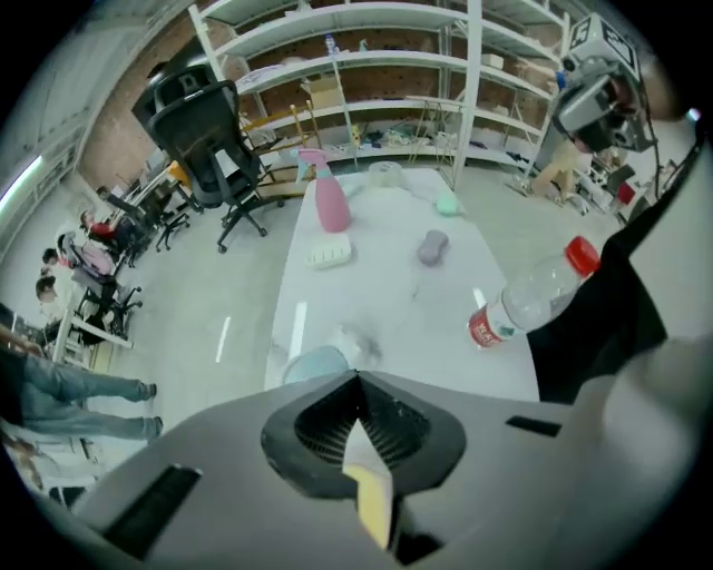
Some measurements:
(1) Out of point <348, 347> and point <337, 135>, which one is the farther away?
Solution: point <337, 135>
(2) depth from camera for point <494, 350>
[inches] Digits only.
Solution: 9.4
(3) Give me the range from the camera to point <204, 284>. [inches] Digits only.
Solution: 39.4
